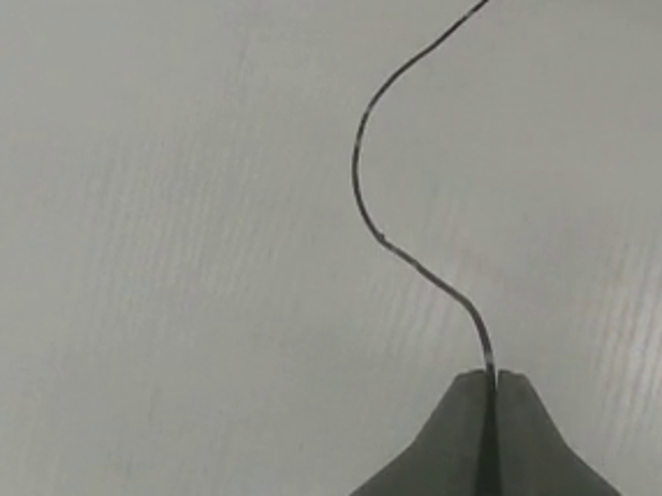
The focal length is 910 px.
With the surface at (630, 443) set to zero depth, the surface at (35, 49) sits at 5.3 centimetres.
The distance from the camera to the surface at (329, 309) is 33.1 centimetres.
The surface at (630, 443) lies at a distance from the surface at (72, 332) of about 20.6 centimetres.
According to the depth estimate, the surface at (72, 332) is 34.9 centimetres from the camera.
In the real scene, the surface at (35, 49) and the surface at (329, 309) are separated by 14.5 centimetres, point to point.
